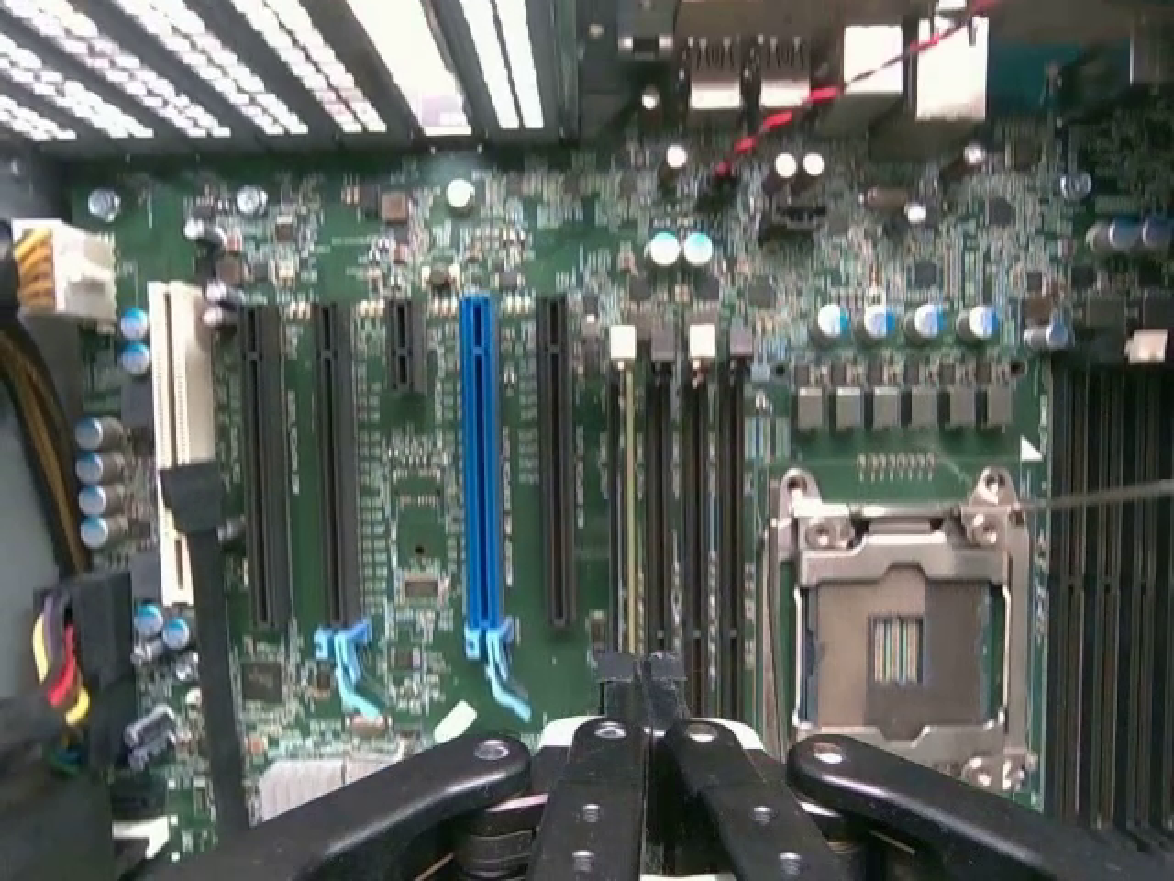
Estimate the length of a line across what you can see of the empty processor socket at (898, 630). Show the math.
Real span ≈ 6.7 cm
Opposite edges: (795, 632), (1028, 628)
Span in pixels = √((1028 − 795)² + (632 − 628)²) = 233 px
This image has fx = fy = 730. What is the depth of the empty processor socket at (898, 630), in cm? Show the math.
Distance = focal length × real span / span in pixels = 730 × 6.7 / 233 = 21.0 cm
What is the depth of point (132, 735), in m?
0.198
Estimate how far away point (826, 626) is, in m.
0.203
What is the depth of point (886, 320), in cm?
19.4
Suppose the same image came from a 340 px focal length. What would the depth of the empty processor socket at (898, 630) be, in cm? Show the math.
Distance = focal length × real span / span in pixels = 340 × 6.7 / 233 = 9.8 cm
